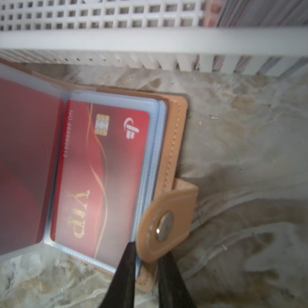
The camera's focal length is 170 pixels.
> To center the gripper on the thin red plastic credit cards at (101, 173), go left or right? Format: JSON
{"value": "left"}
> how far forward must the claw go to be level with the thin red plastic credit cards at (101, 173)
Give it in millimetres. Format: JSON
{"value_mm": 21}
